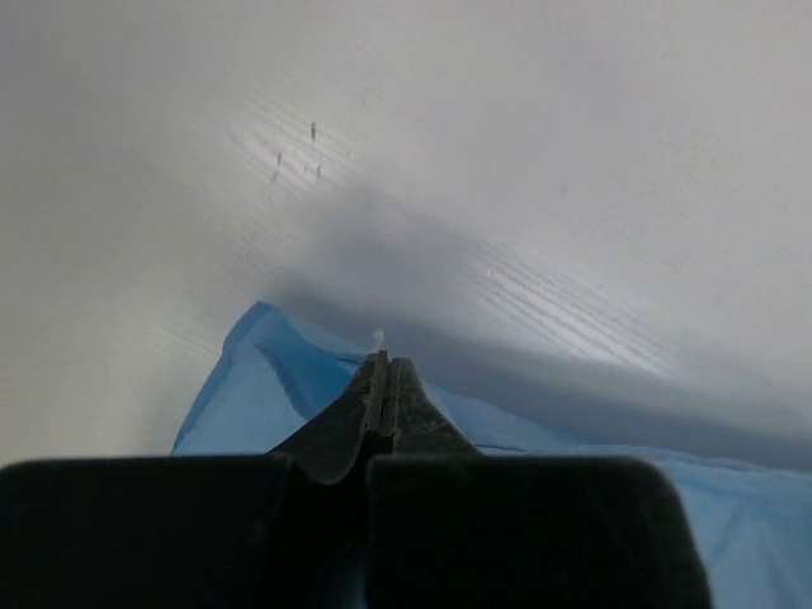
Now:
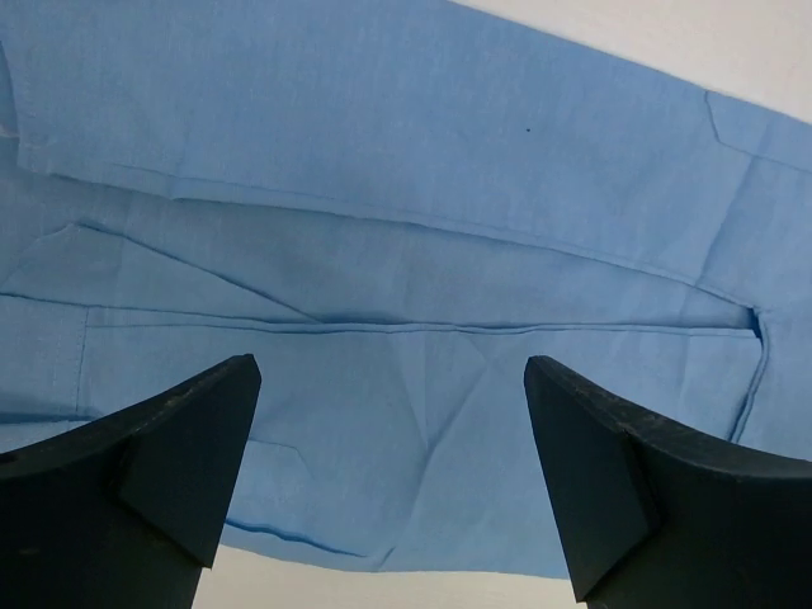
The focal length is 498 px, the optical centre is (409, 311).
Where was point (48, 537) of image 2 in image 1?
on the gripper
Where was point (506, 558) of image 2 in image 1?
out of view
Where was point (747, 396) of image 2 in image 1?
out of view
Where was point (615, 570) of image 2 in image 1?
on the gripper
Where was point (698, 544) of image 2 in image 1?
on the gripper
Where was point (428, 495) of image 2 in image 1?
out of view
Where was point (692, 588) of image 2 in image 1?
on the gripper
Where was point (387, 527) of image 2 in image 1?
out of view
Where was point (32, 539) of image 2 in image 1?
on the gripper
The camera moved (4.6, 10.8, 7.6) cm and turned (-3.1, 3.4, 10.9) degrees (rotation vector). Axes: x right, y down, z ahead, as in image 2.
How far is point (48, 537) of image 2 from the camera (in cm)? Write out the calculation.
Match in image 1: it moves with the camera, so can't triangulate
Estimated depth ≈ 6.5 cm
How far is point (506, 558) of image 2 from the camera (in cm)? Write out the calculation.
Match in image 1: out of view, so can't triangulate
Estimated depth ≈ 28.0 cm
